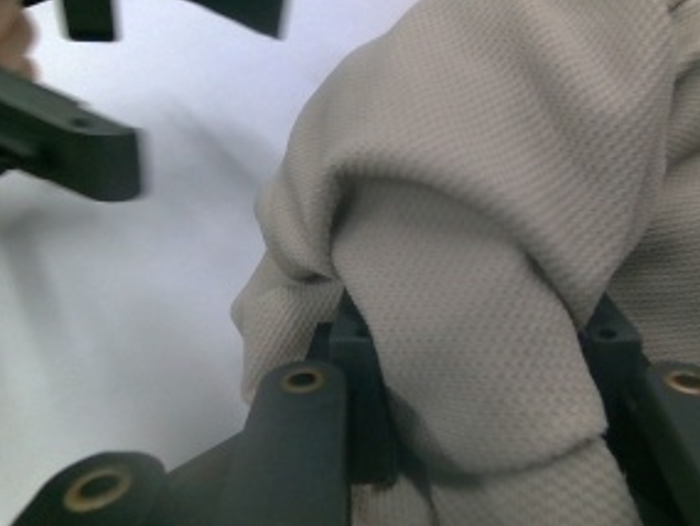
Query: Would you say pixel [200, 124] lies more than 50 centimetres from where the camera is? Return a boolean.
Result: false
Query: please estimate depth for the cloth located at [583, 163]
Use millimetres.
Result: About 71 millimetres.
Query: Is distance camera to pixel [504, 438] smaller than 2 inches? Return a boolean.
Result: false
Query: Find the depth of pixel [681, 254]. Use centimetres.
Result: Maybe 11.1 centimetres.
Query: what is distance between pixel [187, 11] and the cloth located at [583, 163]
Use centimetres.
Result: That's roughly 36.0 centimetres.
